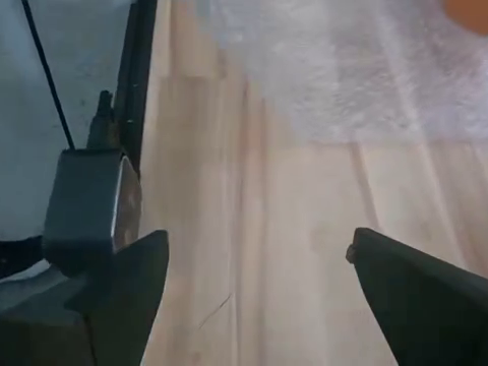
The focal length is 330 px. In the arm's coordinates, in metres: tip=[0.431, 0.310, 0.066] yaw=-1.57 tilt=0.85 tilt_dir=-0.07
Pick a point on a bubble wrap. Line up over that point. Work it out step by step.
Bubble wrap: at (371, 70)
Spot straight below the gripper: (234, 283)
Error right in the picture ≈ 0.108 m
Error up in the picture ≈ 0.163 m
Picture right, in the arm's axes = (cos(yaw), sin(yaw)) = (cos(-1.57), sin(-1.57)) = (0.001, -1.000)
Picture up, in the arm's axes = (-sin(yaw), cos(yaw)) = (1.000, 0.001)
Move = error right × picture right + error up × picture up = 0.108 × (0.001, -1.000) + 0.163 × (1.000, 0.001) = (0.163, -0.108) m
Target = tip + move = (0.431, 0.310) + (0.163, -0.108) = (0.594, 0.202) m
Length of the move = √(0.163² + (-0.108)²) = 0.196 m
Already lined up (within 0.02 m)? 0.196 ≥ 0.02, so no
